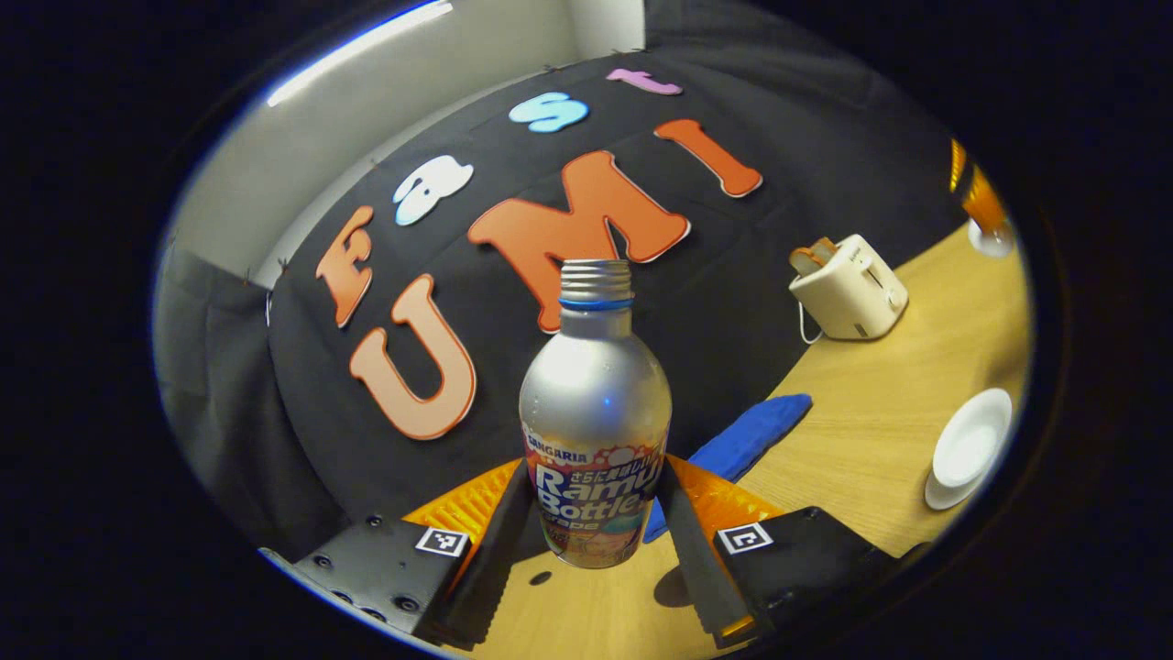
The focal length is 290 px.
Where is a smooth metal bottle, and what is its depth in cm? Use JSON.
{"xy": [597, 397], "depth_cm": 8.8}
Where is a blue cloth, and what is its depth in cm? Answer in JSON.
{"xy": [730, 452], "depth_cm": 34.9}
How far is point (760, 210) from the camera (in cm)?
47.4
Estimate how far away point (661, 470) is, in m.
0.115
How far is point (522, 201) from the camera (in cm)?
47.1
